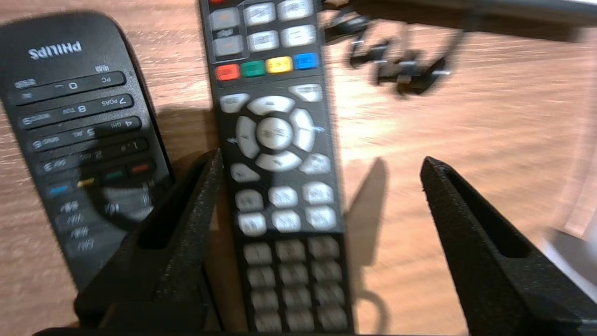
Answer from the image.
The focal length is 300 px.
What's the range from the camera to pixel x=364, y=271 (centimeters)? approximately 16.7 centimeters
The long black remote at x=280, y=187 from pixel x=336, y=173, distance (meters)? approximately 0.028 meters
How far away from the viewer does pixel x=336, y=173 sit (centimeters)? approximately 14.6 centimeters
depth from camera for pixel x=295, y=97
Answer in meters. approximately 0.137 meters
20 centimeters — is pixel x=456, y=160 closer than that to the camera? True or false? true
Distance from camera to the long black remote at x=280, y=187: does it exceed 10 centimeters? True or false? true
